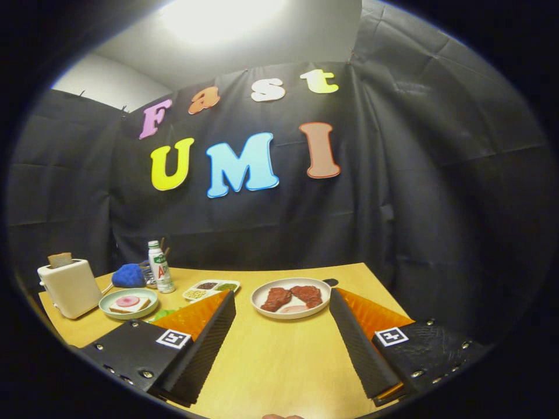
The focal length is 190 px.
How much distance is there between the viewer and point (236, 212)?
702mm

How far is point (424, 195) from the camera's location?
1.764 feet

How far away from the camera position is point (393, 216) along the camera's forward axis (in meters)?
0.608

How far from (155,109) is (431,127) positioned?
1371 mm

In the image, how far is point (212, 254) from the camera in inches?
28.36

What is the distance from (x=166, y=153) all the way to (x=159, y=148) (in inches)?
3.11

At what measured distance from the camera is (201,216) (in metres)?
0.730

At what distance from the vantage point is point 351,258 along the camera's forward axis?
648 mm

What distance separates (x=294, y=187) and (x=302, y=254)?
0.922 ft

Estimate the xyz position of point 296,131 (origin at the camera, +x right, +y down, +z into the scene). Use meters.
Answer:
(0.064, -0.347, 0.677)

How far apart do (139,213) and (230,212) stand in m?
0.538

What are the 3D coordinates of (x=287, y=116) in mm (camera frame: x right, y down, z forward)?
(29, -428, 682)

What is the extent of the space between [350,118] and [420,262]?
2.222 feet

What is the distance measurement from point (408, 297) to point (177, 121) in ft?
4.517

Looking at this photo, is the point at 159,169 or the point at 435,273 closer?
the point at 435,273

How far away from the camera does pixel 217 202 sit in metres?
0.718

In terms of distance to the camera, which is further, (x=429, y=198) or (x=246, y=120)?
(x=246, y=120)

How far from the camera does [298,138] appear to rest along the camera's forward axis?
67.7cm

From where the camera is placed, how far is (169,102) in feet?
2.577

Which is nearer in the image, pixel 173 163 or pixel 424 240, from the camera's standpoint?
pixel 424 240

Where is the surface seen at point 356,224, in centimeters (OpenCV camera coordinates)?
(28.1, 6.3, 65.4)
